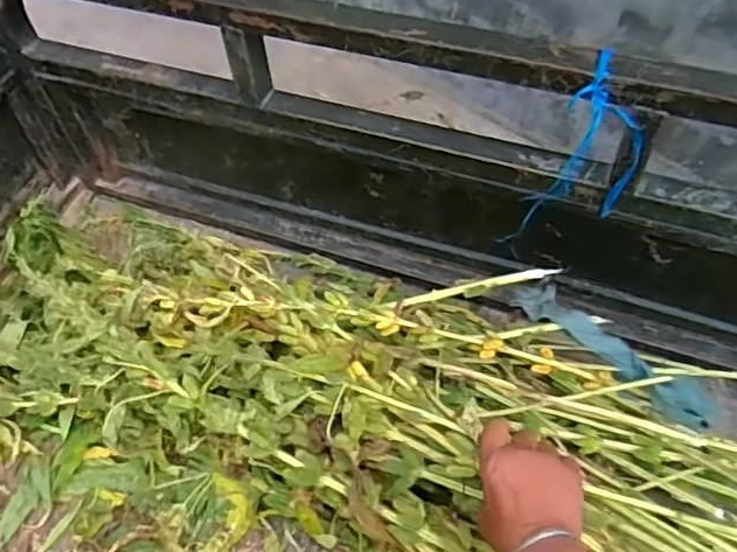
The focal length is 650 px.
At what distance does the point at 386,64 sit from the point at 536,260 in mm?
1293

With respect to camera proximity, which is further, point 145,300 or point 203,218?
point 203,218

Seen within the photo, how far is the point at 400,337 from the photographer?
768mm

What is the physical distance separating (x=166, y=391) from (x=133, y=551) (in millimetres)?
213

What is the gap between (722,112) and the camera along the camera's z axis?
23.09 inches

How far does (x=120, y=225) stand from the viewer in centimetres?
108.3

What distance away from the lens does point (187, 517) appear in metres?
0.780

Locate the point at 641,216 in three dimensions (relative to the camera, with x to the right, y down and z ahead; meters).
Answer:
(0.297, -0.064, 0.715)

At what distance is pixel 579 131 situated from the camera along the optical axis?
172.4cm

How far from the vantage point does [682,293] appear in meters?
0.815

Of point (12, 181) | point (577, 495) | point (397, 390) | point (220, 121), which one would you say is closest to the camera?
point (577, 495)

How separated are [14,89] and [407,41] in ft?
2.034

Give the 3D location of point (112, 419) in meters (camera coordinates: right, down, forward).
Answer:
(-0.284, 0.160, 0.720)

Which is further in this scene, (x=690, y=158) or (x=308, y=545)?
(x=690, y=158)

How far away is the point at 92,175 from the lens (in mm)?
1087

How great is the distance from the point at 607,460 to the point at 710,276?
0.810 ft

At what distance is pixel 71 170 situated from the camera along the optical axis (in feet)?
3.588

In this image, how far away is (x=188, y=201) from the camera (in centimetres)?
105.8

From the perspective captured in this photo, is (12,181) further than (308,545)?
Yes

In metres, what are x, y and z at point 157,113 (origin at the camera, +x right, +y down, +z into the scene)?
(-0.293, -0.225, 0.913)

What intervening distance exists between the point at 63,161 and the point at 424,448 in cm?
80.8

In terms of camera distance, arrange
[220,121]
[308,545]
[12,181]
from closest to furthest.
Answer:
[308,545] < [220,121] < [12,181]

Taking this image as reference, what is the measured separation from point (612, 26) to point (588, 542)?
1.324 m
